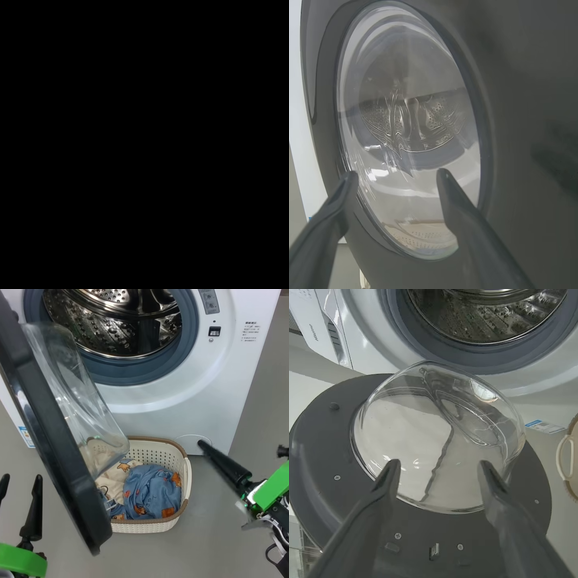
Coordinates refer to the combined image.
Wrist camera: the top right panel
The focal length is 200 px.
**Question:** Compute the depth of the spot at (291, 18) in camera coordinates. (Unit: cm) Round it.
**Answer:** Approximately 29 centimetres.

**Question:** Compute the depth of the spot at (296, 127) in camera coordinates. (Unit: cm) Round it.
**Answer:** Approximately 40 centimetres.

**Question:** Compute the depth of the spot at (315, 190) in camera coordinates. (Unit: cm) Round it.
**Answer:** Approximately 48 centimetres.

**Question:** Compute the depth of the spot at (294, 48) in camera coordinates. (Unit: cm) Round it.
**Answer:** Approximately 32 centimetres.

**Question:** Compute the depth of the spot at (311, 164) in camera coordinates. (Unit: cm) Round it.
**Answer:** Approximately 44 centimetres.

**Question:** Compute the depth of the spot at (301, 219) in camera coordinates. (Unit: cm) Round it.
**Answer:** Approximately 65 centimetres.

